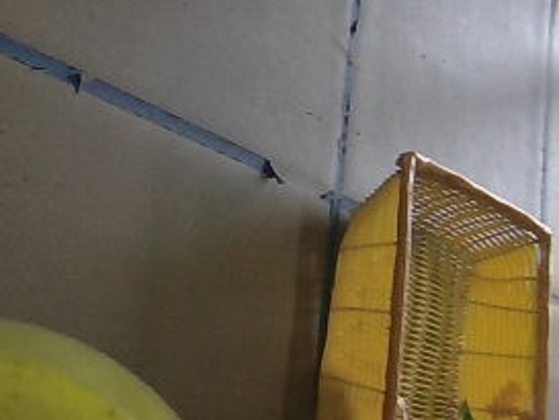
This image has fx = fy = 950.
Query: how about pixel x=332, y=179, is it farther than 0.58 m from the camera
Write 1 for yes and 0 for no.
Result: 1
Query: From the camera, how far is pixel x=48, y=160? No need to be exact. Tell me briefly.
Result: Around 0.49 m.
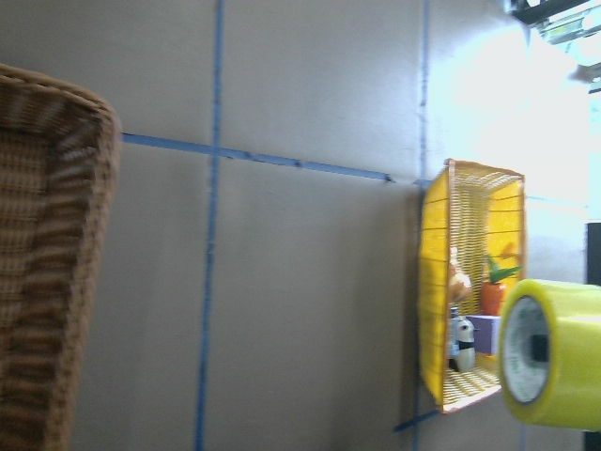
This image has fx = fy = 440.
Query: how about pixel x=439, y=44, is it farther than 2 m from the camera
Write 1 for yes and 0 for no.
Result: 0
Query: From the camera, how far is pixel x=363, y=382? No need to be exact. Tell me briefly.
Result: Around 0.64 m.
